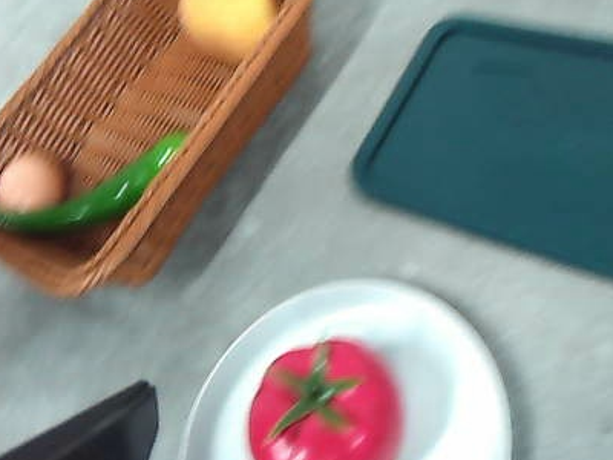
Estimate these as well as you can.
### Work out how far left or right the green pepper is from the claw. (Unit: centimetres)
For the green pepper: 20.6 cm left.

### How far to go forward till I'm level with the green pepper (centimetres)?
34.9 cm in the pointing direction.

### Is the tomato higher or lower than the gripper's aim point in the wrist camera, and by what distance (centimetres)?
Approximately 12.4 cm down.

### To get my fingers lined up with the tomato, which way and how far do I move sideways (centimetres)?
Should be 4.1 cm left.

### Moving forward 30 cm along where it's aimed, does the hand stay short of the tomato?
No

